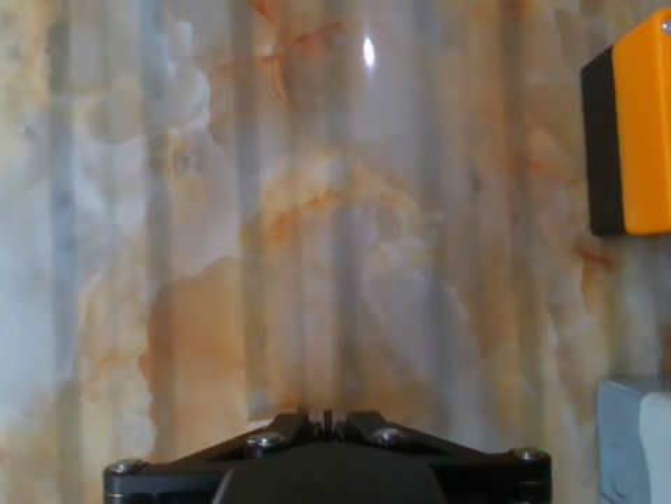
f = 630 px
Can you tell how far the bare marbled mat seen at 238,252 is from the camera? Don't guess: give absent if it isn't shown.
~27.5 centimeters
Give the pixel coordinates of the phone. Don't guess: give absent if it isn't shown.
absent
